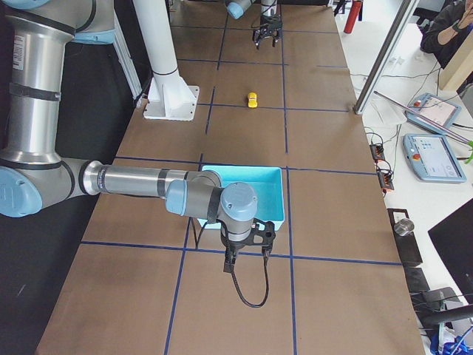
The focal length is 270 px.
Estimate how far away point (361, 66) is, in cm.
185.6
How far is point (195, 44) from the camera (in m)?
1.823
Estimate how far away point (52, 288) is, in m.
1.040
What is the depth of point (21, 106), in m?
0.556
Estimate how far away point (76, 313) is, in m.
0.903
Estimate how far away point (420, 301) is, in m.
0.999
